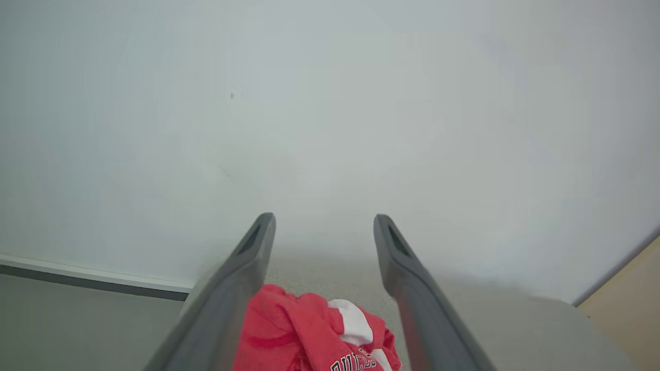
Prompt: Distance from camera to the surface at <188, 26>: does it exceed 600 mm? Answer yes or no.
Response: no

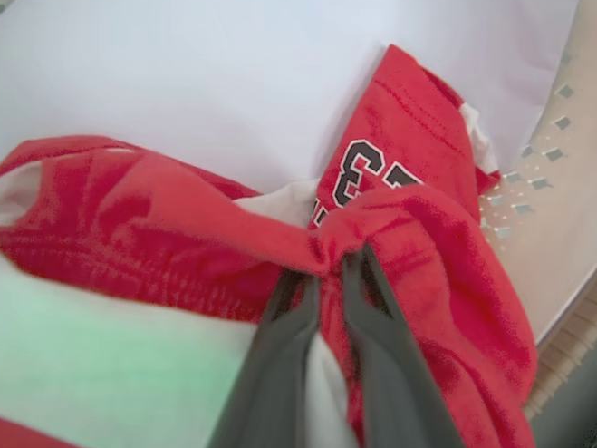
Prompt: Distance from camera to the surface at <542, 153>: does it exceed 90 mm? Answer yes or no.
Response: yes

